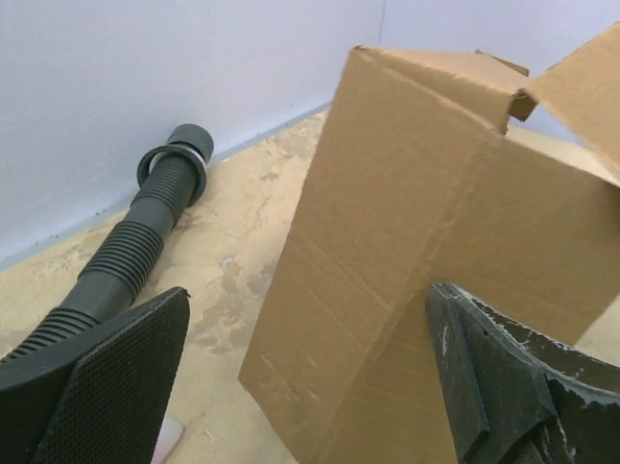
Compared with the fingertips, the box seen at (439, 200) sits off to the side by 4.0 centimetres right.
The forward offset of the box from the gripper's fingertips along the approach axis is 1.6 centimetres.
